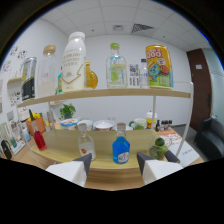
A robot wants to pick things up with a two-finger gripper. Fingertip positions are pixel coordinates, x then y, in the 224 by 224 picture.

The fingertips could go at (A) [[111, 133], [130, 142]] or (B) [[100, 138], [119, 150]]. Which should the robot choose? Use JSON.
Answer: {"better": "A", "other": "misses"}

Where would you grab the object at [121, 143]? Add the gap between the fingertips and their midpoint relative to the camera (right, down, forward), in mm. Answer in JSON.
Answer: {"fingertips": [[112, 138], [130, 135]], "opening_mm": 41, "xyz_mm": [21, 53, 180]}

